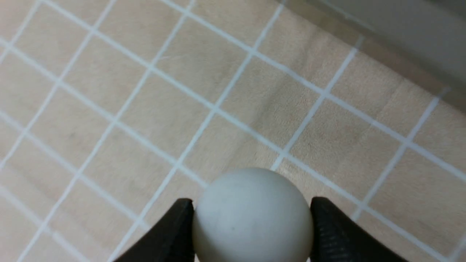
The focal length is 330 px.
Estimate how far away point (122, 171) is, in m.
0.20
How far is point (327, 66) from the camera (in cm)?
17.9
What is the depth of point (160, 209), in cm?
18.9
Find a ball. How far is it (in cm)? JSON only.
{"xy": [253, 220], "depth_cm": 9.2}
